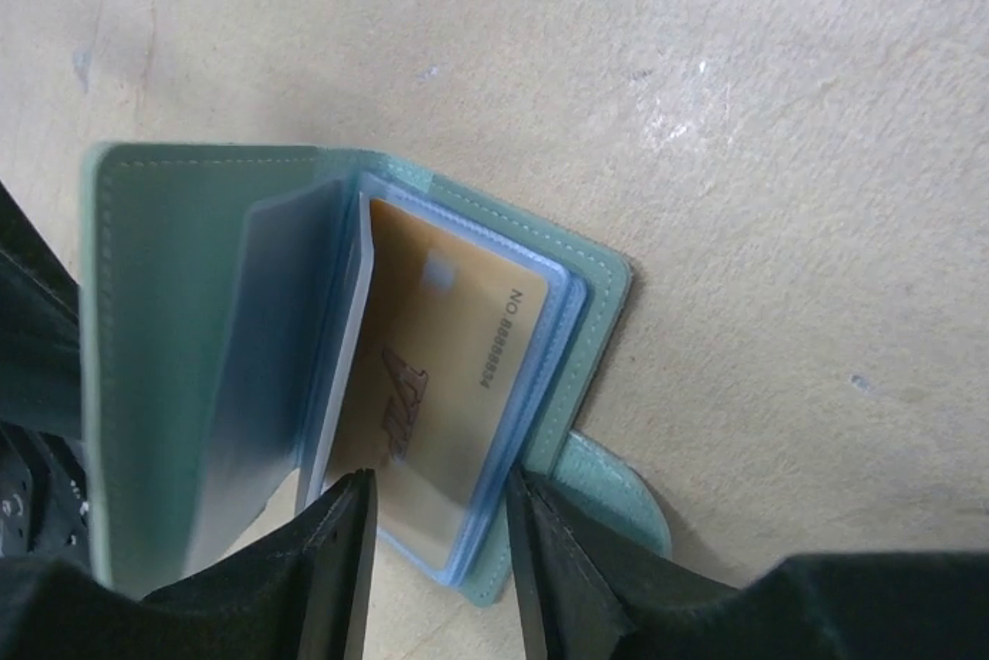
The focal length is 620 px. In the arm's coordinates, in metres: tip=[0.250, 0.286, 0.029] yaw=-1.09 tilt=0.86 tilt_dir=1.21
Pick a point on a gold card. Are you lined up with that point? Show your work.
Gold card: at (435, 386)
Where the gripper would land, going straight down: (480, 482)
Gap right in the image ≈ -0.013 m
Gap up in the image ≈ 0.023 m
Image right, in the arm's axes = (cos(yaw), sin(yaw)) = (cos(-1.09), sin(-1.09)) = (0.462, -0.887)
Image up, in the arm's axes = (-sin(yaw), cos(yaw)) = (0.887, 0.462)
Move = gap right × image right + gap up × image up = -0.013 × (0.462, -0.887) + 0.023 × (0.887, 0.462) = (0.014, 0.022) m
Target = tip + move = (0.250, 0.286) + (0.014, 0.022) = (0.264, 0.308) m
Length of the move = √(0.014² + 0.022²) = 0.026 m
Lined up (within 0.02 m)? 0.026 ≥ 0.02, so no
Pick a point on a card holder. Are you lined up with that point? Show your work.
Card holder: at (150, 242)
Where the gripper would land, going straight down: (480, 482)
Gap right in the image ≈ -0.016 m
Gap up in the image ≈ 0.059 m
Image right, in the arm's axes = (cos(yaw), sin(yaw)) = (cos(-1.09), sin(-1.09)) = (0.462, -0.887)
Image up, in the arm's axes = (-sin(yaw), cos(yaw)) = (0.887, 0.462)
Move = gap right × image right + gap up × image up = -0.016 × (0.462, -0.887) + 0.059 × (0.887, 0.462) = (0.045, 0.041) m
Target = tip + move = (0.250, 0.286) + (0.045, 0.041) = (0.295, 0.327) m
Length of the move = √(0.045² + 0.041²) = 0.061 m
Lined up (within 0.02 m)? 0.061 ≥ 0.02, so no
